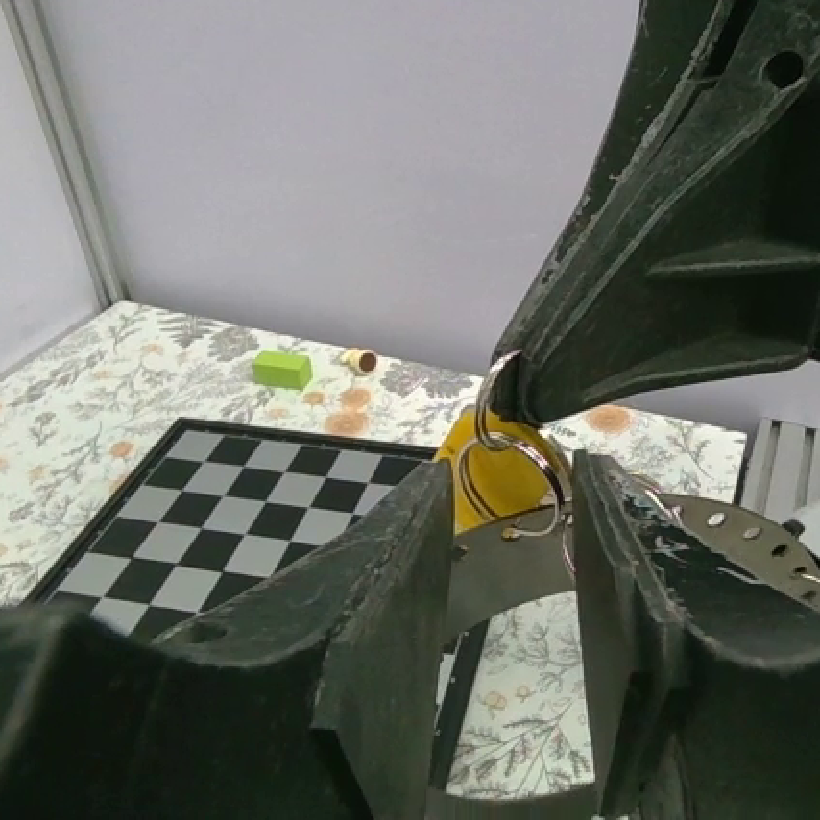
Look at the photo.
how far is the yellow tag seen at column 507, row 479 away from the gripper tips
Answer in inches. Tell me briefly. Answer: Measured from the fingertips, the yellow tag seen at column 507, row 479 is 0.2 in away.
